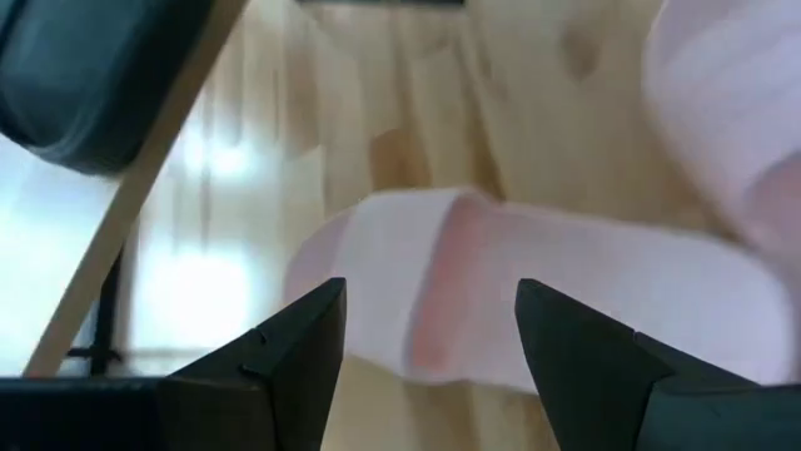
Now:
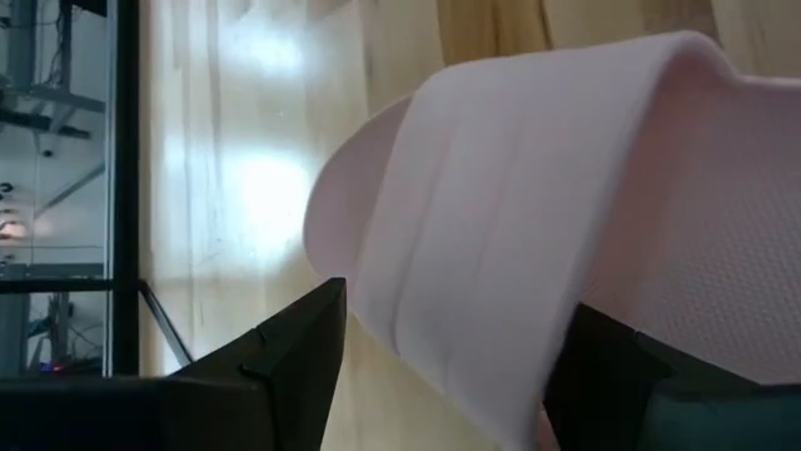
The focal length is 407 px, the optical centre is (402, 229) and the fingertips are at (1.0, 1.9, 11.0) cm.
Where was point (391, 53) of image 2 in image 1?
[341, 180]
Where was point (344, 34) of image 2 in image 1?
[309, 168]
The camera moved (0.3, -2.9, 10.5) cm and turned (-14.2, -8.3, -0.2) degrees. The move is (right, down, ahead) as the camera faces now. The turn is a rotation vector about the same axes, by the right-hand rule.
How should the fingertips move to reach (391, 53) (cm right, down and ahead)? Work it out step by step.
Same point in image 1: (341, 180)
Lens distortion: small, but there's too little parallax to triangulate reliably
Depth ≈ 19.9 cm
Right of the camera = (x - centre x) · depth / focal length = (391 - 402) · 19.9 / 407 = -0.5 cm
Down from the camera = (y - centre y) · depth / focal length = (53 - 229) · 19.9 / 407 = -8.6 cm
Offset = (right, down, depth) - fingertips = (-0.5, -8.6, 19.9) - (1.0, 1.9, 11.0) = (-1.5, -10.5, 8.9) cm
Between the fingers? no
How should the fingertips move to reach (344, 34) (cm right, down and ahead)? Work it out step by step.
Same point in image 1: (309, 168)
Lens distortion: small
With the camera's turn undone = (309, 168) rotated by (14.2, 8.3, 0.2) degrees = (366, 61)
Shift in y = 61 - 34 = 27 px
Pixels from centre = 61 - 229 = -168 px
Depth = (focal length · move down - pixels from centre · move ahead) / shift = (407 · (-2.9) - (-168) · 10.5) / 27 = (-1180.3 - (-1764)) / 27 = 583.7 / 27 = 21.6 cm
Right of the camera = (x - centre x) · depth / focal length = (344 - 402) · 21.6 / 407 = -3.1 cm
Down from the camera = (y - centre y) · depth / focal length = (34 - 229) · 21.6 / 407 = -10.3 cm
Offset = (right, down, depth) - fingertips = (-3.1, -10.3, 21.6) - (1.0, 1.9, 11.0) = (-4.1, -12.2, 10.6) cm
Between the fingers? no
